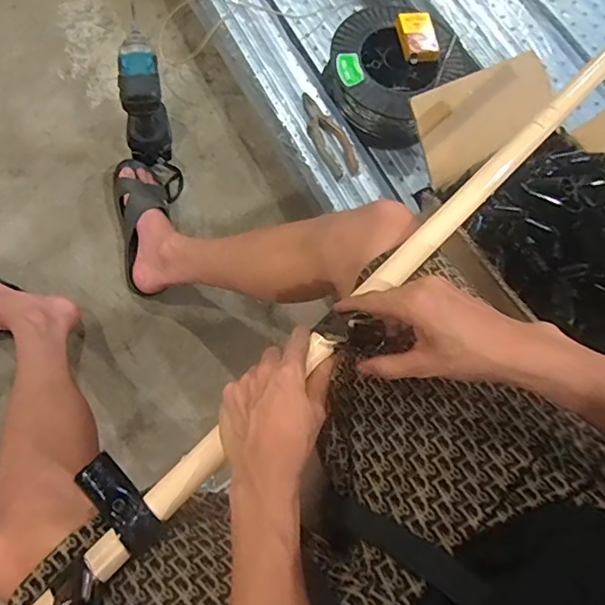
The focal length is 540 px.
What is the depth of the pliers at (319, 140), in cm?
90.8
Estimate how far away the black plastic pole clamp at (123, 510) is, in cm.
44.8
